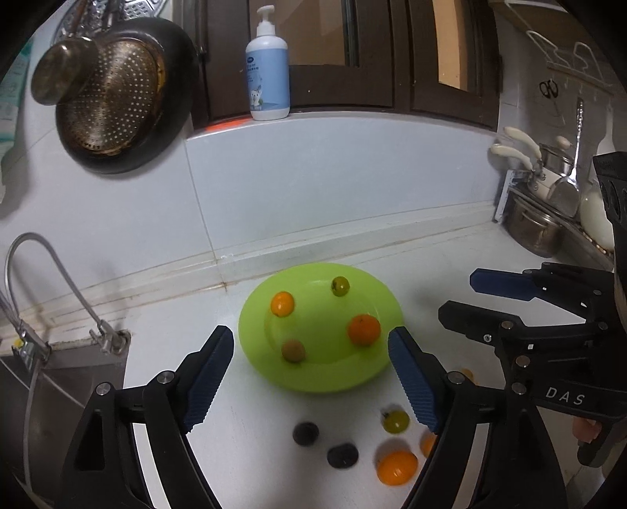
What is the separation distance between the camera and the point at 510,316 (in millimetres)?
88

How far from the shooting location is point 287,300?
322 mm

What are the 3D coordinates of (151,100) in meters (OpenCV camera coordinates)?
(-0.179, -0.186, 0.177)

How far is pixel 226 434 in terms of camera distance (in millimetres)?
203

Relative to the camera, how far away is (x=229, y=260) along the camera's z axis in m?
0.379

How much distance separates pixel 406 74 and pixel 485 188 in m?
0.349

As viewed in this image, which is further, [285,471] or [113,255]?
[113,255]

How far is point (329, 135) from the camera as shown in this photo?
0.315 meters

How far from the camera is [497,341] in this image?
83mm

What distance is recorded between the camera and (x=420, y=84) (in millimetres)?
345

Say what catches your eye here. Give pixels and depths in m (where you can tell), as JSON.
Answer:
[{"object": "lime-green plate", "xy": [255, 317], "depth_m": 0.316}, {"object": "brownish fruit", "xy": [293, 351], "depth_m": 0.264}, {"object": "soap bottle", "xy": [267, 74], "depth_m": 0.240}, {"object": "mandarin", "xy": [363, 330], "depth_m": 0.271}, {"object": "green tomato", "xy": [340, 286], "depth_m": 0.344}, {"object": "black pan", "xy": [114, 102]}]

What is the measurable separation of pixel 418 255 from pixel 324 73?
14.80 inches

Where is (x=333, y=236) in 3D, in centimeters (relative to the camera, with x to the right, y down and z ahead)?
(3.9, -5.2, 41.6)

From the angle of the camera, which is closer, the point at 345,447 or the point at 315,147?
the point at 345,447

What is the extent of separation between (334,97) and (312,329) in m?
0.375

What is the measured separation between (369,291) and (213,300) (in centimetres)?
24.7

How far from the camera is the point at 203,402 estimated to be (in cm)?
7.2

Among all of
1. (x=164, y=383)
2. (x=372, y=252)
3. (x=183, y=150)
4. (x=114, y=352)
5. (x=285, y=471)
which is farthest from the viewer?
(x=372, y=252)
